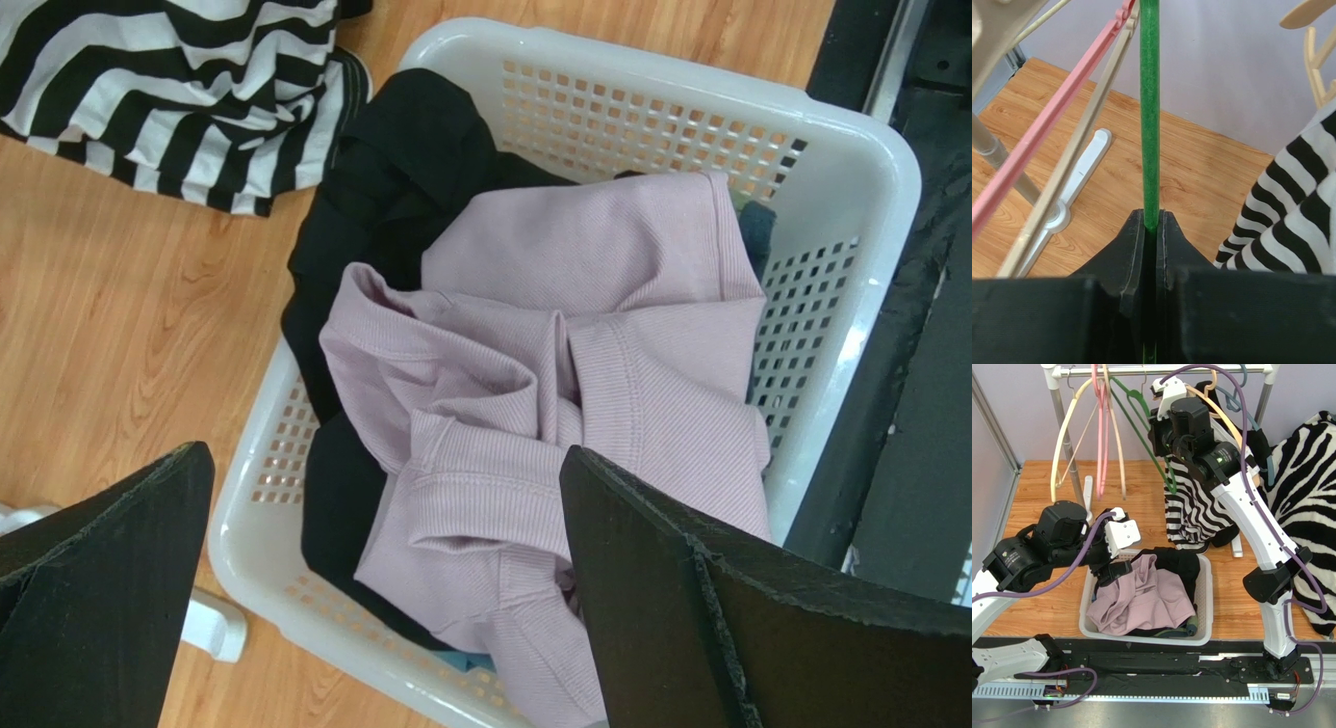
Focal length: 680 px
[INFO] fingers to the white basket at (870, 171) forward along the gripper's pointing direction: 20 cm
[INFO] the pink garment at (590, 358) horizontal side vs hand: Right
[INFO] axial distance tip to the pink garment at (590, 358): 10 cm
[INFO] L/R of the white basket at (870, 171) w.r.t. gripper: Right
